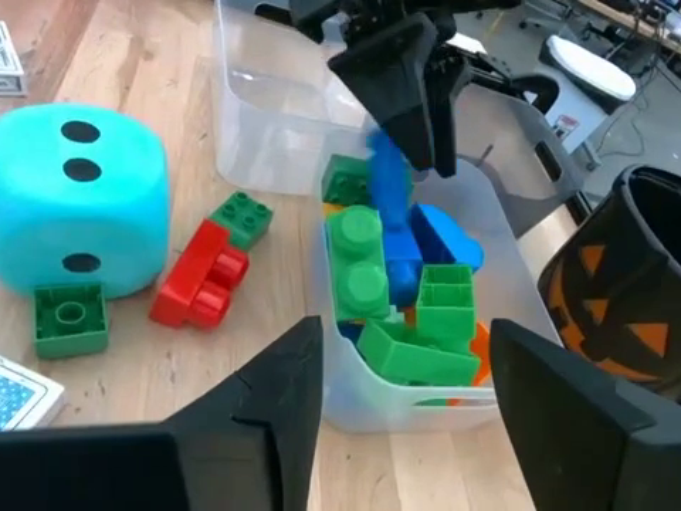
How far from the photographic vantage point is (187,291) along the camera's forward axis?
26.5 centimetres

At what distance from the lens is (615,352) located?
0.319 metres

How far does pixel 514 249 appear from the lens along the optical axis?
1.070 ft

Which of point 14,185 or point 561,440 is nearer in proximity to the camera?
point 561,440

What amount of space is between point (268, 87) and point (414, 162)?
10.46 inches

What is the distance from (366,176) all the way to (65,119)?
17.6 centimetres

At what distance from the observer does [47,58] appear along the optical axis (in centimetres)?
38.4

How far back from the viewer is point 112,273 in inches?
9.87

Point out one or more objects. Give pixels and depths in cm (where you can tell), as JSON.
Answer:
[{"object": "red block", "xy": [203, 270], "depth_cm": 27.7}, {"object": "small clear tub", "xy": [409, 409]}]

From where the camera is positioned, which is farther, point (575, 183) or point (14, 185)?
point (575, 183)

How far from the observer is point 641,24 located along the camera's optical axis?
2059 mm

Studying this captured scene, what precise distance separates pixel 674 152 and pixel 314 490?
4226mm

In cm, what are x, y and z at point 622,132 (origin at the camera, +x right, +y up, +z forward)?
(208.6, 91.1, 327.1)

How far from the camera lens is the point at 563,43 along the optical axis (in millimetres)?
1962

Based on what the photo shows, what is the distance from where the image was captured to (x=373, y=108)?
10.37 inches

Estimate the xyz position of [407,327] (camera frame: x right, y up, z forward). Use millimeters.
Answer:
(38, -40, 255)

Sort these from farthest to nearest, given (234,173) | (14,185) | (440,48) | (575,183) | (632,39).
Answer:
(632,39)
(575,183)
(234,173)
(440,48)
(14,185)

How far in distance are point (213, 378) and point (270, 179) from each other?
0.165 m
